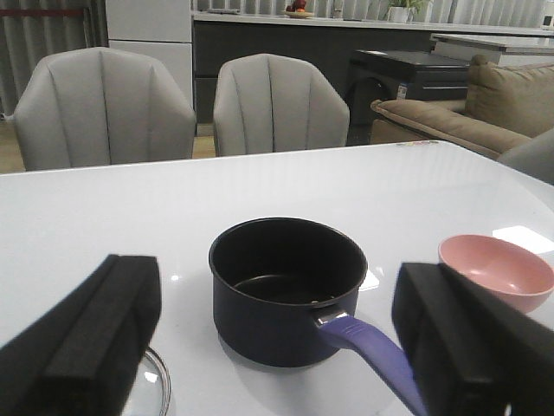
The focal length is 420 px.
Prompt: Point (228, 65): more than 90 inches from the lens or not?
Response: no

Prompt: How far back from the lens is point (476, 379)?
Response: Roughly 0.07 metres from the viewpoint.

